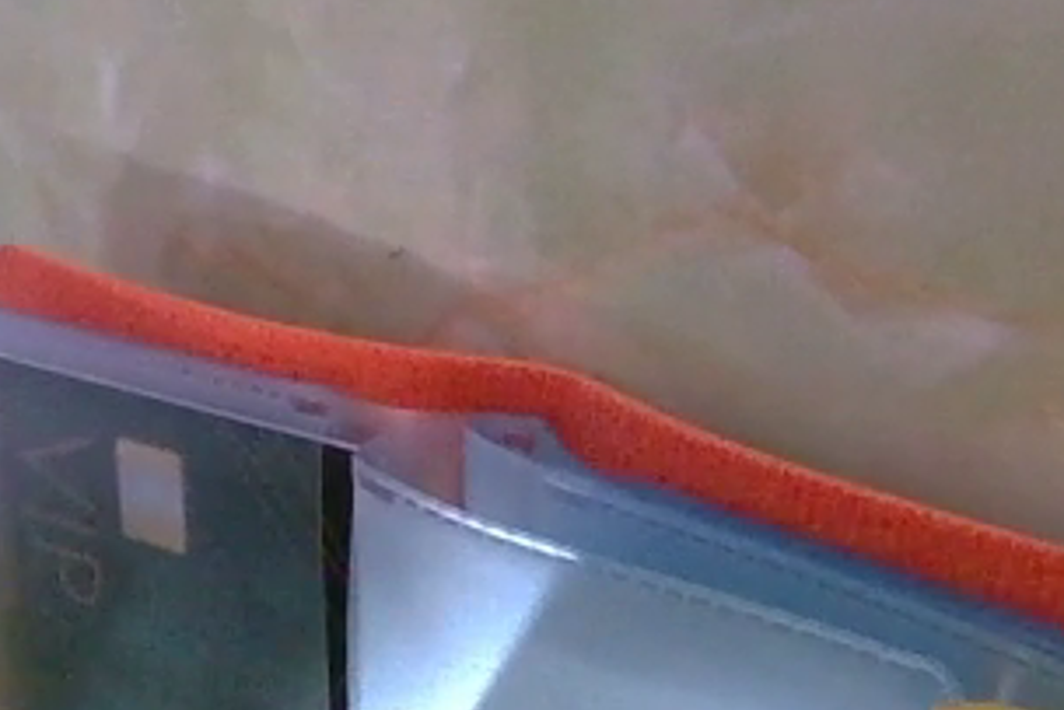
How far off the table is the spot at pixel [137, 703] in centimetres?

1.5 centimetres.

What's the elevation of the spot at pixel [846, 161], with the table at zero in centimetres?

0.0 centimetres.

